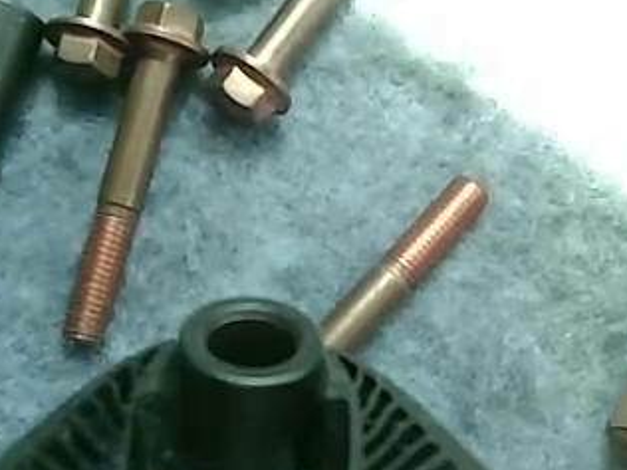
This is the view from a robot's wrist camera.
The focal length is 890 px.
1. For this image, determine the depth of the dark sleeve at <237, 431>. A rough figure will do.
Approx. 11 cm.
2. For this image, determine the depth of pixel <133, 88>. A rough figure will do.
Approx. 19 cm.
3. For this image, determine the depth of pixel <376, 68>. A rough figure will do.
Approx. 21 cm.
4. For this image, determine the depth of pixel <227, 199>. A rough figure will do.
Approx. 20 cm.
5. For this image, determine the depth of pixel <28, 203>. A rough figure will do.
Approx. 19 cm.
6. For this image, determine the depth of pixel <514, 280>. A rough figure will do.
Approx. 20 cm.
